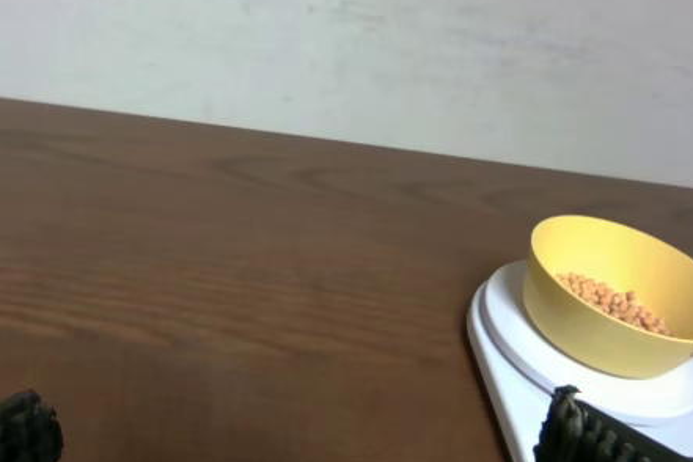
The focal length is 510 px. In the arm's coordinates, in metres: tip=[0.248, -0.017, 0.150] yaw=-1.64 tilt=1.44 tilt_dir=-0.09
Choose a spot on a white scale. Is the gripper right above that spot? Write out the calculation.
White scale: pixel (671, 406)
Going straight down, the gripper lands: below the picture
Offset right in the picture ≈ 0.231 m
Offset up in the picture ≈ 0.128 m
Picture right, in the arm's axes = (cos(yaw), sin(yaw)) = (cos(-1.64), sin(-1.64)) = (-0.069, -0.998)
Picture up, in the arm's axes = (-sin(yaw), cos(yaw)) = (0.998, -0.069)
Move = offset right · picture right + offset up · picture up = 0.231 · (-0.069, -0.998) + 0.128 · (0.998, -0.069) = (0.112, -0.239) m
Target = tip + move = (0.248, -0.017) + (0.112, -0.239) = (0.360, -0.256) m
Distance to move = √(0.112² + (-0.239)²) = 0.264 m
Lined up (within 0.02 m)? 0.264 ≥ 0.02, so no
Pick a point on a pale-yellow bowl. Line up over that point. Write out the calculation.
Pale-yellow bowl: pixel (591, 247)
Going straight down, the gripper lands: below the picture
Offset right in the picture ≈ 0.217 m
Offset up in the picture ≈ 0.235 m
Picture right, in the arm's axes = (cos(yaw), sin(yaw)) = (cos(-1.64), sin(-1.64)) = (-0.069, -0.998)
Picture up, in the arm's axes = (-sin(yaw), cos(yaw)) = (0.998, -0.069)
Move = offset right · picture right + offset up · picture up = 0.217 · (-0.069, -0.998) + 0.235 · (0.998, -0.069) = (0.220, -0.233) m
Target = tip + move = (0.248, -0.017) + (0.220, -0.233) = (0.468, -0.250) m
Distance to move = √(0.220² + (-0.233)²) = 0.320 m
Lined up to begin with (within 0.02 m)? 0.320 ≥ 0.02, so no
